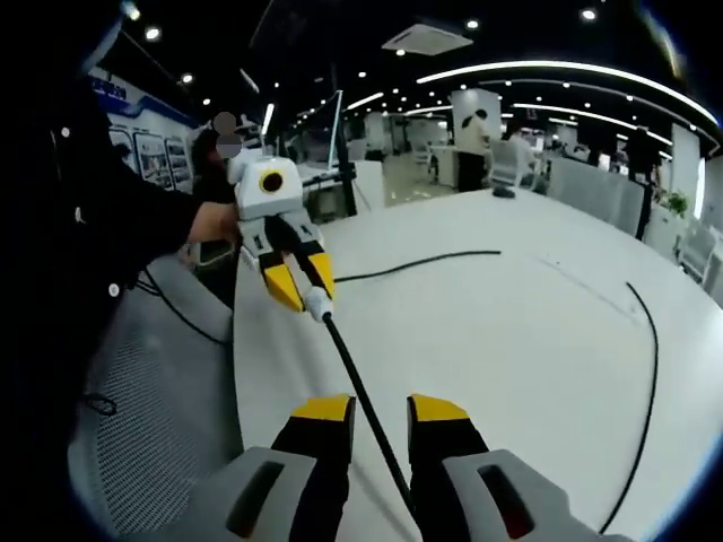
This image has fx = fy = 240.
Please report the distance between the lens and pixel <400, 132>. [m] Maybe 4.975 m.
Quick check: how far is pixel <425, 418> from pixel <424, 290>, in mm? That's roughly 300 mm.
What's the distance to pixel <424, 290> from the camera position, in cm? I'd estimate 36.9 cm.
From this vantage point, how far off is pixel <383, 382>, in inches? Looks like 9.5 in.
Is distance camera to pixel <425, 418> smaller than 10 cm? Yes
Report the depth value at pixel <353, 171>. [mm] Estimated at 776 mm.
